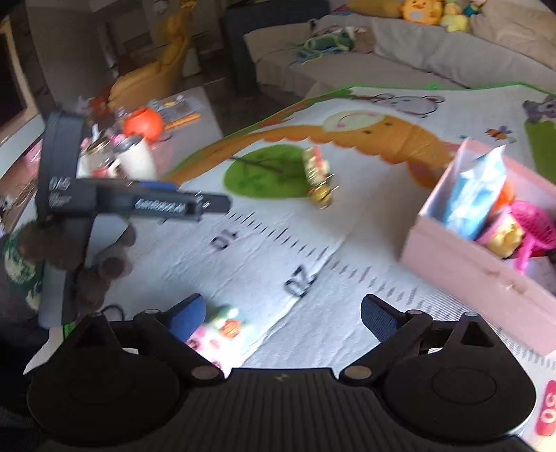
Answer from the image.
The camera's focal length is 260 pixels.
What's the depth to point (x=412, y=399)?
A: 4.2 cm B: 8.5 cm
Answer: A
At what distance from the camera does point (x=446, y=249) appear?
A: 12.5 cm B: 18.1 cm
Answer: B
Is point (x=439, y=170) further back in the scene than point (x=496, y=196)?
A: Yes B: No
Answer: A
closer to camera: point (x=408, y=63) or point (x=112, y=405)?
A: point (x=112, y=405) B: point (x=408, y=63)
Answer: A
